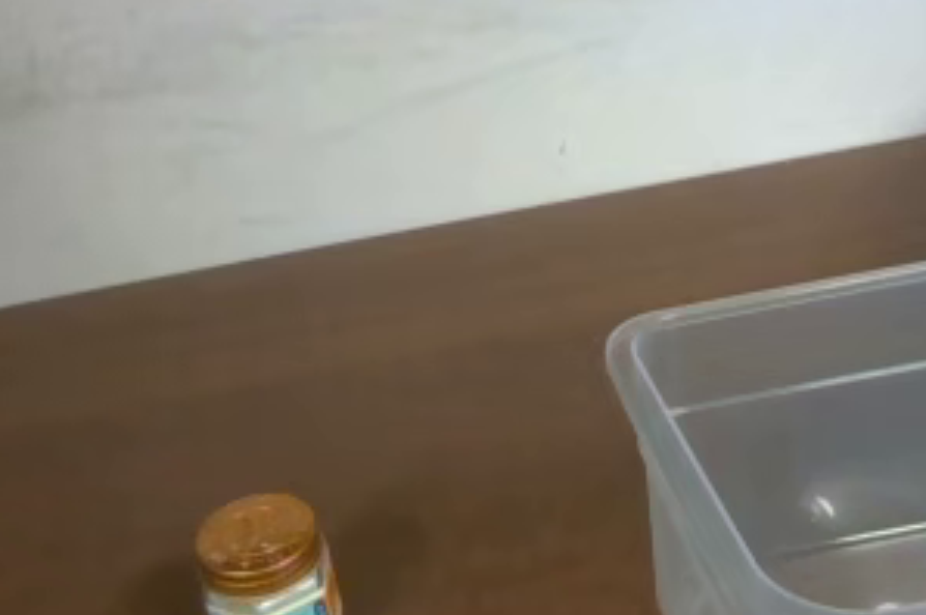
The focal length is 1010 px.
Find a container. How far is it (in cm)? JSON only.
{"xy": [259, 542], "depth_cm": 31.5}
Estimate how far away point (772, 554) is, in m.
0.348
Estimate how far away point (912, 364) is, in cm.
32.3
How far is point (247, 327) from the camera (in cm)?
55.8
